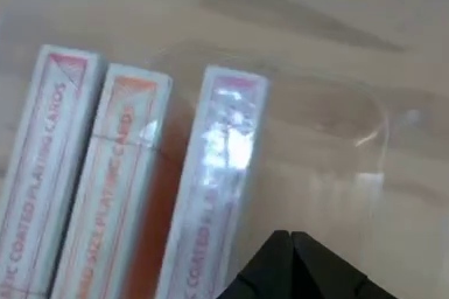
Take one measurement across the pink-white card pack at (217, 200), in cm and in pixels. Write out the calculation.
Actual size ≈ 1.8 cm
Opposite edges: (179, 192), (243, 206)
Apparent size = √((243 − 179)² + (206 − 192)²) = 66 px
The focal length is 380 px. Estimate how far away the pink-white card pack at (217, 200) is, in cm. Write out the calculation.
Depth = focal length × actual size / apparent size = 380 × 1.8 / 66 = 10.4 cm
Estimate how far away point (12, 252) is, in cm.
10.3
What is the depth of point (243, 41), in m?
0.18
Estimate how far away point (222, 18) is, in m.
0.18
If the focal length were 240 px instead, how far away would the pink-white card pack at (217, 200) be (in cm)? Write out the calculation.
Depth = focal length × actual size / apparent size = 240 × 1.8 / 66 = 6.5 cm
